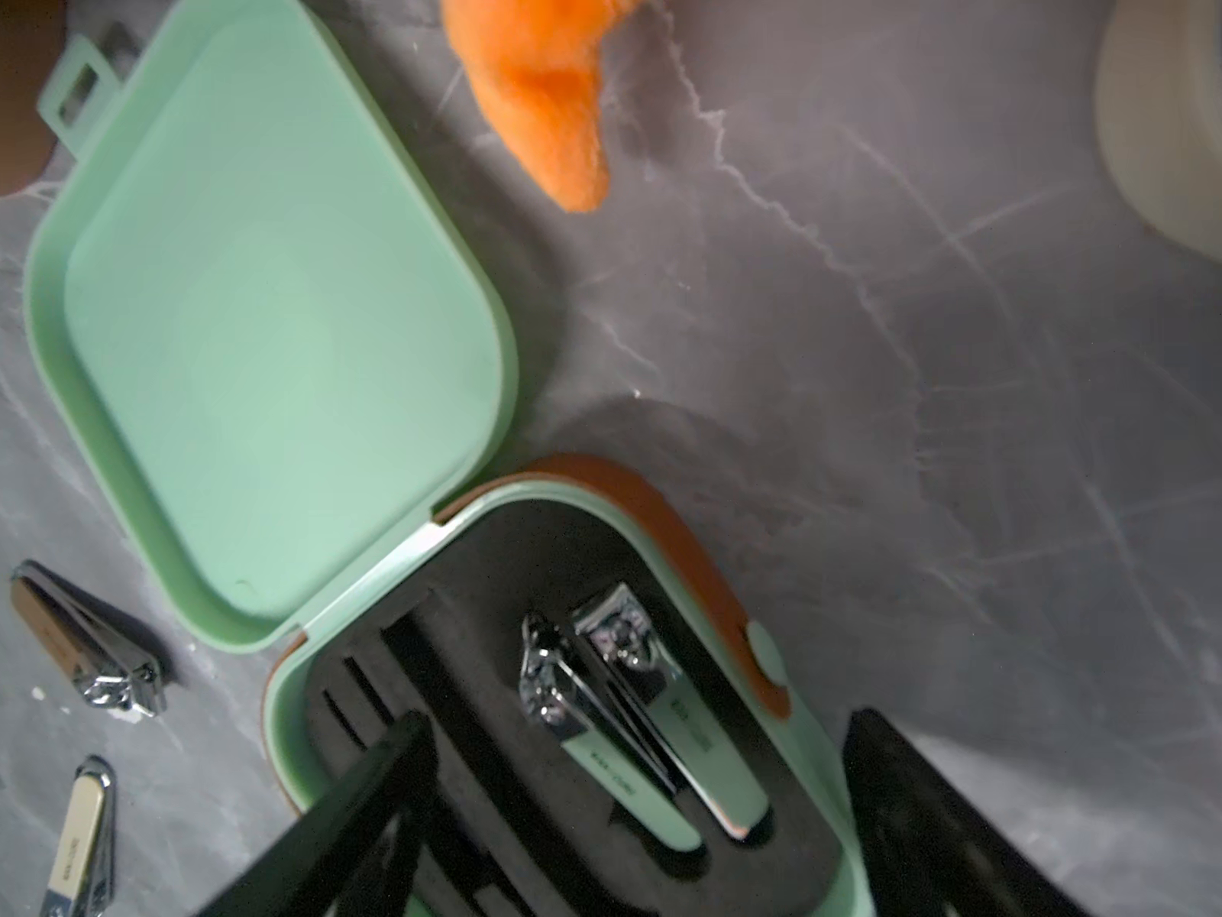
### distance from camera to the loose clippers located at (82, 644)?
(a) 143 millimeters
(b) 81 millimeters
(a) 143 millimeters

